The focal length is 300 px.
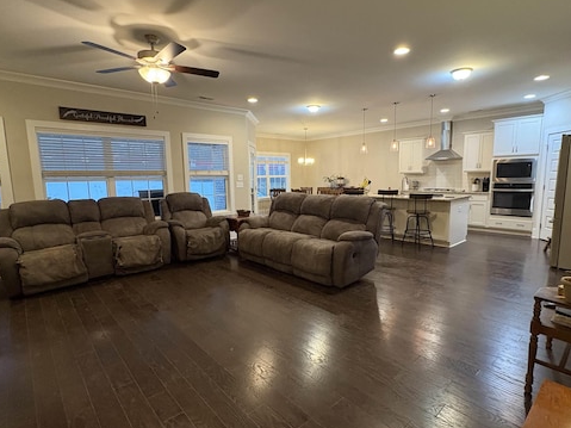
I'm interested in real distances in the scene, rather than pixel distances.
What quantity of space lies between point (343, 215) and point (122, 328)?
2.93 m

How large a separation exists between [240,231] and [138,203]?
66.8 inches

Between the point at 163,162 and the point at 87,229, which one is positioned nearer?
the point at 87,229

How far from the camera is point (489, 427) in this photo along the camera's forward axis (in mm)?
1609

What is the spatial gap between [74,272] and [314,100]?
15.4 feet

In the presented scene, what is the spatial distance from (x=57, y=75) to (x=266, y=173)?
21.6ft

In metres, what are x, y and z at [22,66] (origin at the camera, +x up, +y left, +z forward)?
(1.87, 3.33, 3.90)

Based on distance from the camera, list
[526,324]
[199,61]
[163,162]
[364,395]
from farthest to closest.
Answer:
1. [163,162]
2. [199,61]
3. [526,324]
4. [364,395]

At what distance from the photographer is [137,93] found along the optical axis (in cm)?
515

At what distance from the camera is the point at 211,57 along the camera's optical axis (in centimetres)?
366

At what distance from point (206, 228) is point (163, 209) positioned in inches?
31.0

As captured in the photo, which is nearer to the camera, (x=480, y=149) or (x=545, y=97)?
(x=545, y=97)

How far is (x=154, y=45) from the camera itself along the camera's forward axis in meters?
3.24

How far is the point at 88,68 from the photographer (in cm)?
403

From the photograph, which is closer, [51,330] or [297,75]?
[51,330]

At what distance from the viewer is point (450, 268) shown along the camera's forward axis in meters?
4.31

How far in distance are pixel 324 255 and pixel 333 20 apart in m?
2.41

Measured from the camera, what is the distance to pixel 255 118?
24.5 ft

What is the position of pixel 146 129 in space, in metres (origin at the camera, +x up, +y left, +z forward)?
(1.49, 2.44, 5.36)

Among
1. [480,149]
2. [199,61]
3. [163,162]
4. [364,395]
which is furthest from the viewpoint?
[480,149]

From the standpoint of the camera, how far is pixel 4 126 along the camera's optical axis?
4188 mm

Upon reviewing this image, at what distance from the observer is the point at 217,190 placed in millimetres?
6457

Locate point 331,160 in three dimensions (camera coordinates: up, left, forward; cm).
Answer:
(187, -164, 1044)
